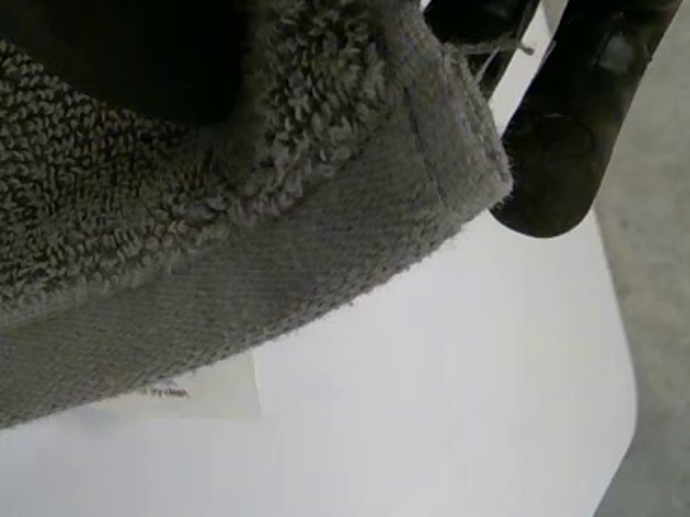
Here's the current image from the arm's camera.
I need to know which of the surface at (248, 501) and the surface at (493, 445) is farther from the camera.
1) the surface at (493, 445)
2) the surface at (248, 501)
1) the surface at (493, 445)
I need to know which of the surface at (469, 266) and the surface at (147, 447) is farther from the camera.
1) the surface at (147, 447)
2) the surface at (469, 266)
2) the surface at (469, 266)
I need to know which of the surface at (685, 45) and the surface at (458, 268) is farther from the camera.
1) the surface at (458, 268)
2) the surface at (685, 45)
2) the surface at (685, 45)
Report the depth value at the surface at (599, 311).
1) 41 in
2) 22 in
2) 22 in
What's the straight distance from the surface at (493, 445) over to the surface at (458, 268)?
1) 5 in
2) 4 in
2) 4 in
